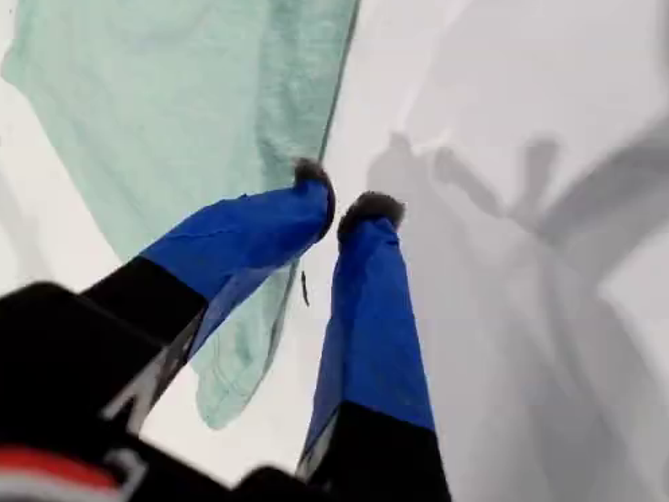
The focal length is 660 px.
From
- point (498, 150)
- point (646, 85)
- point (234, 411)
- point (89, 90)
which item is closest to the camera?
point (646, 85)

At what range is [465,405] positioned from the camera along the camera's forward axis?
0.19m

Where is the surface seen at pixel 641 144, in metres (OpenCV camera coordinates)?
(0.067, -0.023, 0.144)

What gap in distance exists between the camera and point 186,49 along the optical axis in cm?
26.1

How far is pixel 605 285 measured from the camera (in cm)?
15.5

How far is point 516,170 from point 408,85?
0.04m

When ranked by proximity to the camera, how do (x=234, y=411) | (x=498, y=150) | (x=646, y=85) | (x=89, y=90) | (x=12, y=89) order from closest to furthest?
(x=646, y=85) → (x=498, y=150) → (x=234, y=411) → (x=89, y=90) → (x=12, y=89)

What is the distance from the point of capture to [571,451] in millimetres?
167

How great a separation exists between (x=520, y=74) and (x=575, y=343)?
68mm

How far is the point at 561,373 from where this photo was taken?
166 mm

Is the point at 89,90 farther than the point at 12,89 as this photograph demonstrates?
No

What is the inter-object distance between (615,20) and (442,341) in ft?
0.31

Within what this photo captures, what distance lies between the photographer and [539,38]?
0.16 m

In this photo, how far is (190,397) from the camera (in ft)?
0.96

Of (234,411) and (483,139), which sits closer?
(483,139)

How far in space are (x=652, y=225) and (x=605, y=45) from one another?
0.04 metres

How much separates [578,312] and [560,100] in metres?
0.05

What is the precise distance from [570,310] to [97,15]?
0.26m

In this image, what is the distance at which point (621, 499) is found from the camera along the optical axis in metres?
0.16

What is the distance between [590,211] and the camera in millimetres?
155

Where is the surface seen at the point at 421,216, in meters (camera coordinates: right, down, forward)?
(0.025, -0.010, 0.190)

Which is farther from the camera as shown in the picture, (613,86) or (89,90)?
(89,90)

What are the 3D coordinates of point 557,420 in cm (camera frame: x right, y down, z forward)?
(5.8, 4.4, 16.9)
